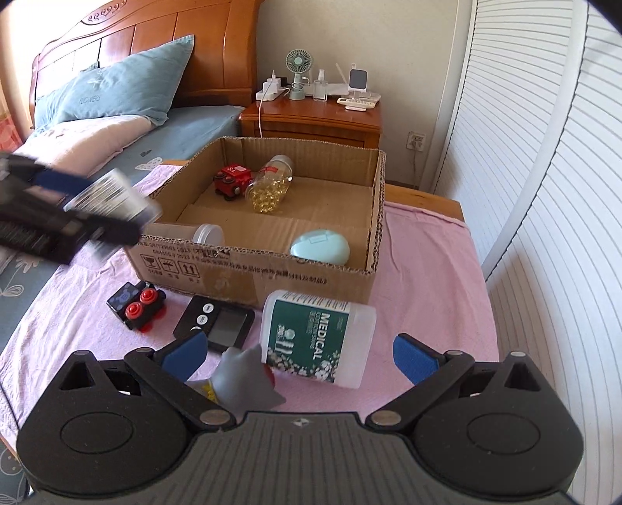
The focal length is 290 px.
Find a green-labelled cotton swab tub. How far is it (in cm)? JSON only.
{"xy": [316, 338], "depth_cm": 20.7}
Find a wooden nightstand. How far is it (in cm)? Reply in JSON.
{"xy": [311, 119], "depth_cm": 84.8}
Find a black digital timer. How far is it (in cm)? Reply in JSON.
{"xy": [215, 319], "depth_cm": 26.5}
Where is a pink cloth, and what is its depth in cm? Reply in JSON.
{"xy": [420, 279], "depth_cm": 31.3}
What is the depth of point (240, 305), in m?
0.280
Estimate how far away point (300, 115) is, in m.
0.862
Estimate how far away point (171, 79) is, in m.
0.857
